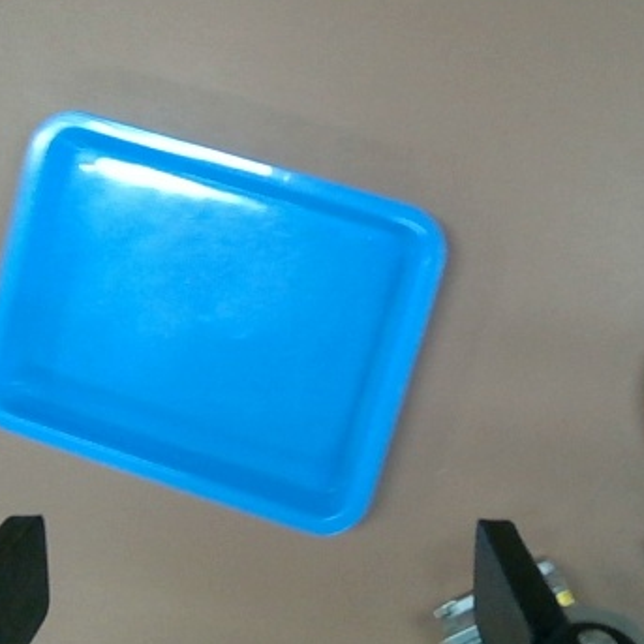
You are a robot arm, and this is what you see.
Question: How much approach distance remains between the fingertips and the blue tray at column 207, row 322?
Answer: 43 cm along the approach axis.

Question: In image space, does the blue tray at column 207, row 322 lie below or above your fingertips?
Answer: The blue tray at column 207, row 322 appears above the fingertips in the image.

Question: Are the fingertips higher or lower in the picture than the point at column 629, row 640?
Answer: The fingertips are higher in the picture.

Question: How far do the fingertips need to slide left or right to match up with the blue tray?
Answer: From here, 7 cm left.

